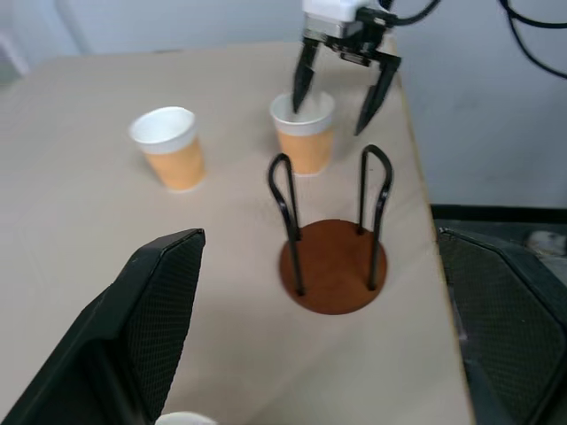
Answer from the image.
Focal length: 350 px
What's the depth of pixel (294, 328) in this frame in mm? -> 304
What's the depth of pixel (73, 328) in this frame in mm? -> 61
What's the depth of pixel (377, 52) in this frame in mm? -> 335
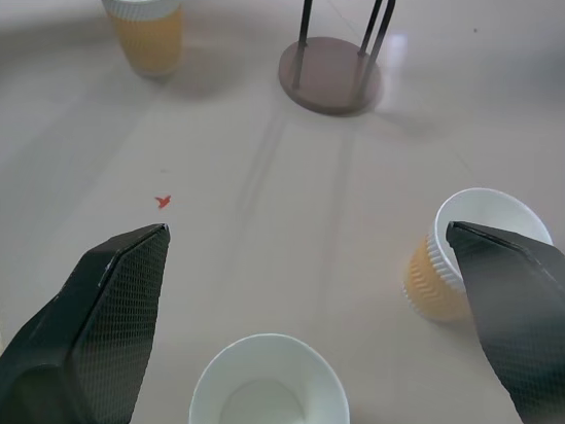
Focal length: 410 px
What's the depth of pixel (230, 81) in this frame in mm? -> 393
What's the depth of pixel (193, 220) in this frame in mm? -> 315
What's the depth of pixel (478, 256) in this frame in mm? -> 91
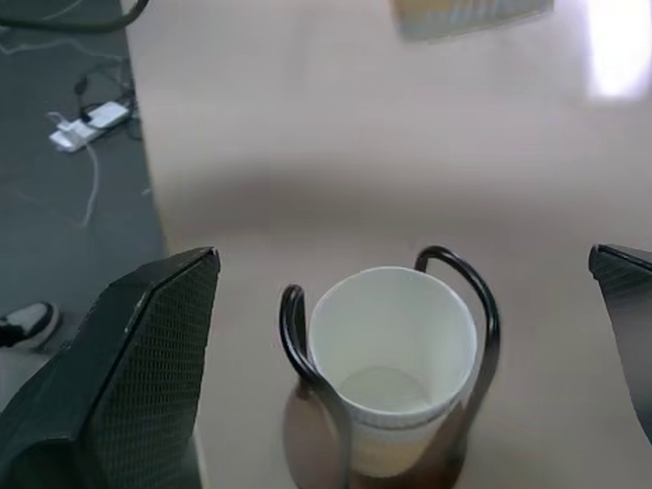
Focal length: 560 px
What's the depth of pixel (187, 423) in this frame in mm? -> 86
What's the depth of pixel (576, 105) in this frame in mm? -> 517
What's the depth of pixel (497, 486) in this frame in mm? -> 298
